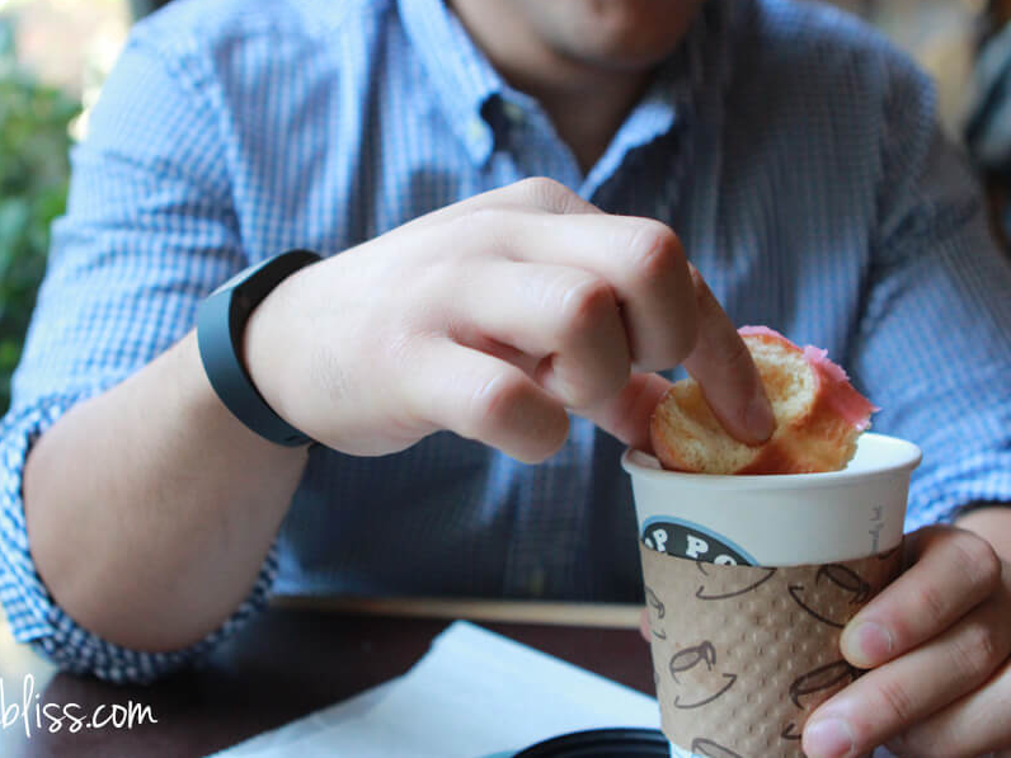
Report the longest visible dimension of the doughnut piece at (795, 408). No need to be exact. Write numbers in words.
seven centimetres
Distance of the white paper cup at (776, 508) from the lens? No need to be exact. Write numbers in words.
forty-six centimetres
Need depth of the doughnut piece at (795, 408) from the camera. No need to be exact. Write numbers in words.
forty-eight centimetres
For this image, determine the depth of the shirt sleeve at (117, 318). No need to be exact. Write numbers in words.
sixty-seven centimetres
